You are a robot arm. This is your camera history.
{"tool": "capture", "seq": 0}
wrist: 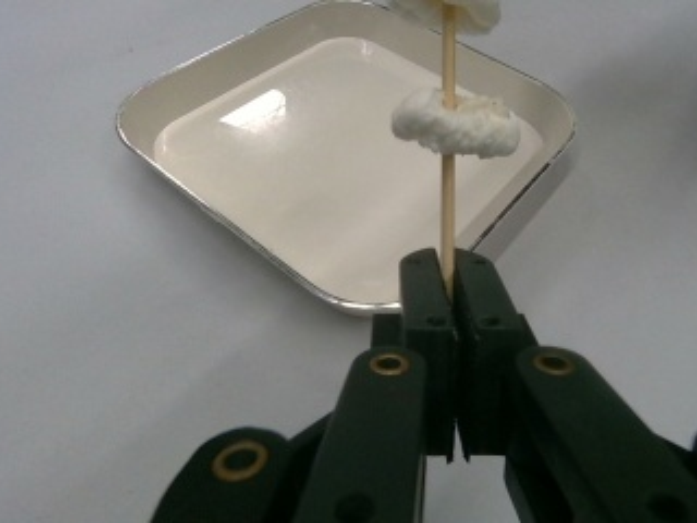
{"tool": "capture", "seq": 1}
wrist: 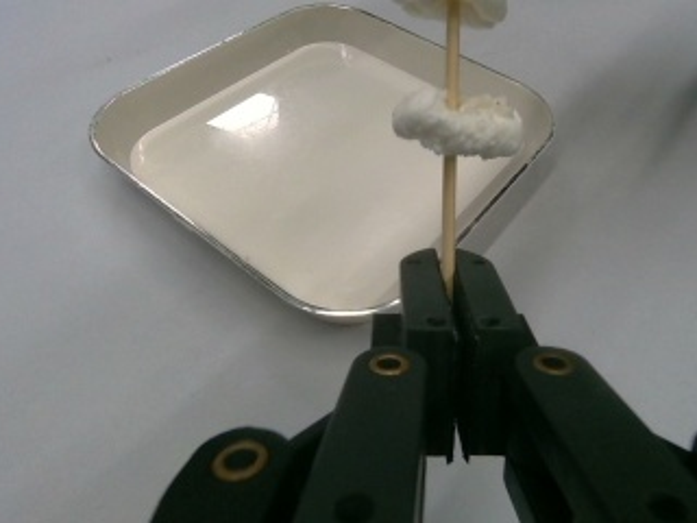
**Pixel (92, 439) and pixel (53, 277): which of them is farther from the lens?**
Between pixel (92, 439) and pixel (53, 277), the greater distance from the camera belongs to pixel (53, 277).

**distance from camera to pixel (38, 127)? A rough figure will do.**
The depth of pixel (38, 127) is 22 cm.

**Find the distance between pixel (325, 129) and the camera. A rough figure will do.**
The range from the camera to pixel (325, 129) is 22 cm.

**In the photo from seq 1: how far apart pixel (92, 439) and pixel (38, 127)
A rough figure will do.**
distance from pixel (92, 439) to pixel (38, 127) is roughly 15 cm

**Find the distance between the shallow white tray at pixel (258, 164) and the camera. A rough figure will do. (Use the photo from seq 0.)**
From the lens, the shallow white tray at pixel (258, 164) is about 20 cm away.

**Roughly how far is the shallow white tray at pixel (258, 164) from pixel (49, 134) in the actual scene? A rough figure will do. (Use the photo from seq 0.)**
Measured point to point, the shallow white tray at pixel (258, 164) and pixel (49, 134) are 9 cm apart.

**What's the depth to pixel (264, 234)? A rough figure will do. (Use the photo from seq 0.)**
Pixel (264, 234) is at a depth of 18 cm.

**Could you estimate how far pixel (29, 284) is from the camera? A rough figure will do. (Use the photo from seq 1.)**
The z-distance from the camera to pixel (29, 284) is 17 cm.

